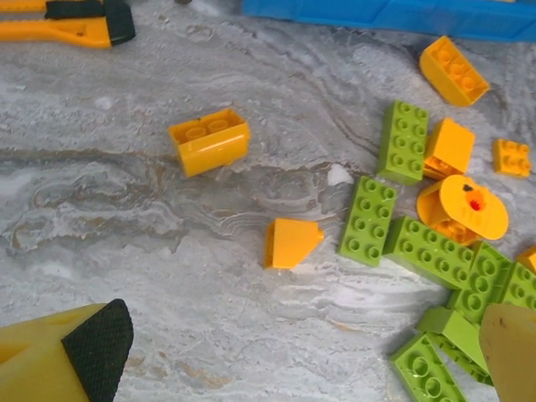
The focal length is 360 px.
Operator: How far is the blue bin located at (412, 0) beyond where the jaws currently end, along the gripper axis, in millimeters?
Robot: Approximately 252 millimeters.
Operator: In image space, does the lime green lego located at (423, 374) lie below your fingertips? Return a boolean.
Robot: True.
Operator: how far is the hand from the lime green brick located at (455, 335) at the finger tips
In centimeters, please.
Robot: roughly 19.3 centimeters
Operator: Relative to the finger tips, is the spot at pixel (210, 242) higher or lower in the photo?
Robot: In the photo, the spot at pixel (210, 242) appears higher than the finger tips.
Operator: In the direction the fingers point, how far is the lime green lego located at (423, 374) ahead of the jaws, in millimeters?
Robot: 101 millimeters ahead.
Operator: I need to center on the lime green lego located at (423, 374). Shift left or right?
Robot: Should be right.
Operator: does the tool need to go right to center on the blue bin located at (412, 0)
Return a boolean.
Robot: True
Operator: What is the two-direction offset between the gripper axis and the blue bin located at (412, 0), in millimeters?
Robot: Move 87 millimeters right and 85 millimeters up.
